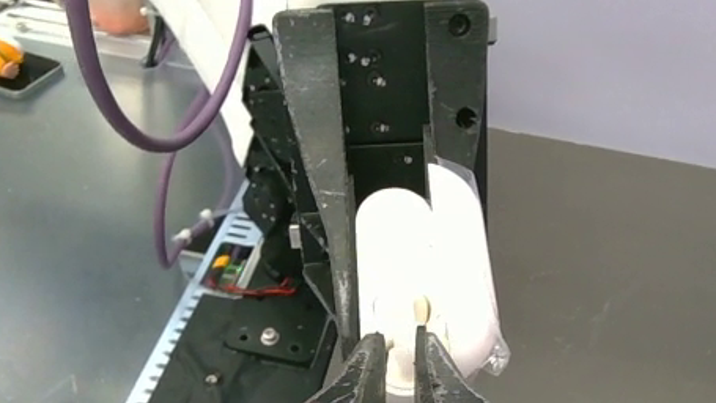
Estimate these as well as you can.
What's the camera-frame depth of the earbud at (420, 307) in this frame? 169 mm
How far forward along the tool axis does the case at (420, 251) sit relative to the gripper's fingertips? 39 mm
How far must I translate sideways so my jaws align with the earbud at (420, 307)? right: 5 mm
